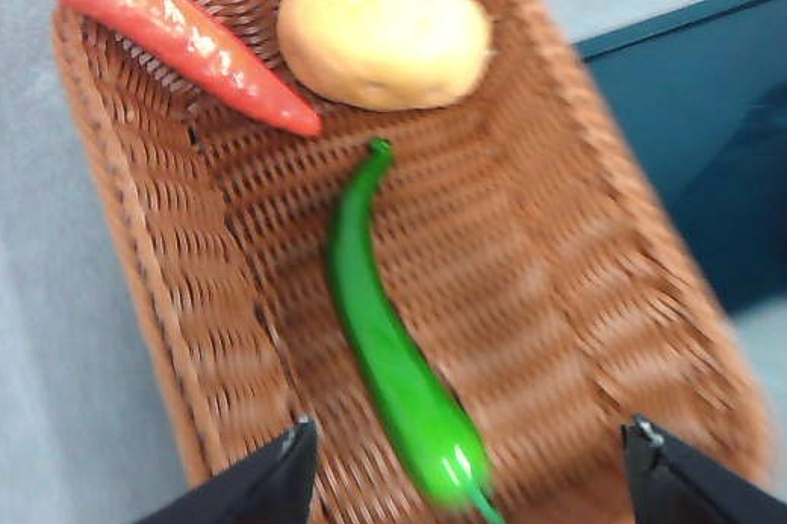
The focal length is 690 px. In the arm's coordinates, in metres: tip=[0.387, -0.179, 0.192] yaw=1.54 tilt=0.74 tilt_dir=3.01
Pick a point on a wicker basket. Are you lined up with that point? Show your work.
Wicker basket: at (613, 332)
Going straight down, the gripper lands at: (440, 507)
Error right in the image ≈ 0.073 m
Error up in the image ≈ 0.073 m
Image right, in the arm's axes = (cos(yaw), sin(yaw)) = (cos(1.54), sin(1.54)) = (0.031, 1.000)
Image up, in the arm's axes = (-sin(yaw), cos(yaw)) = (-1.000, 0.031)
Move = error right * image right + error up * image up = 0.073 * (0.031, 1.000) + 0.073 * (-1.000, 0.031) = (-0.071, 0.075) m
New position = tip + move = (0.387, -0.179) + (-0.071, 0.075) = (0.316, -0.104) m
Distance to move = sqrt((-0.071)^2 + 0.075^2) = 0.103 m
Lined up (within 0.02 m)? 0.103 >= 0.02, so no
